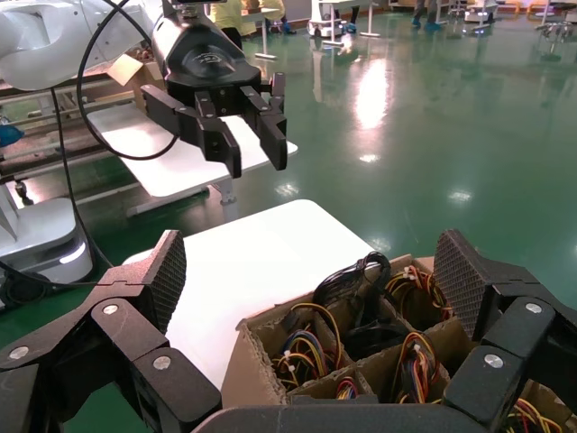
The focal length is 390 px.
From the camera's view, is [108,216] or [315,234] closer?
[315,234]

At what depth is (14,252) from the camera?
1546 millimetres

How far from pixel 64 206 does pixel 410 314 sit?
6.069 feet

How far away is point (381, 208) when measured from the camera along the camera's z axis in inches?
90.21

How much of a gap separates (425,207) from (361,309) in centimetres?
191.1

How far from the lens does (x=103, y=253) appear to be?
6.560 feet

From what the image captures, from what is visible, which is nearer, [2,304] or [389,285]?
[389,285]

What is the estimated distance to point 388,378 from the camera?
0.424 meters

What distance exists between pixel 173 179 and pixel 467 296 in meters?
1.321

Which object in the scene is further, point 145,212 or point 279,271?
point 145,212

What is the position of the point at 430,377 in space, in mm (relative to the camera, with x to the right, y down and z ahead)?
(142, 161, 391)

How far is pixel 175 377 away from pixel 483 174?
2.790 meters

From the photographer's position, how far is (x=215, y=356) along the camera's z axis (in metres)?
0.748

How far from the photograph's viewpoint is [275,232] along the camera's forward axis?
3.539 feet

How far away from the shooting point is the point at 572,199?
2244 millimetres

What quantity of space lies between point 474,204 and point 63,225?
7.027 feet

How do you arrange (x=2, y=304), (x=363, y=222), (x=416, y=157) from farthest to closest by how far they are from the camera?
(x=416, y=157), (x=363, y=222), (x=2, y=304)

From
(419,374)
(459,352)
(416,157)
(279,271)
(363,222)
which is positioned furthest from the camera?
(416,157)

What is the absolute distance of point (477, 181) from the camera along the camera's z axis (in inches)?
97.44

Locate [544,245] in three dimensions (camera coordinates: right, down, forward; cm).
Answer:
(125.3, 14.4, 192.7)

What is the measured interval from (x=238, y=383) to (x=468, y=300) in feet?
1.221

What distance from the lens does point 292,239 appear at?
1051 mm

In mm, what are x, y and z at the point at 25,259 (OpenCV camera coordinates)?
(-1106, 180, 1625)
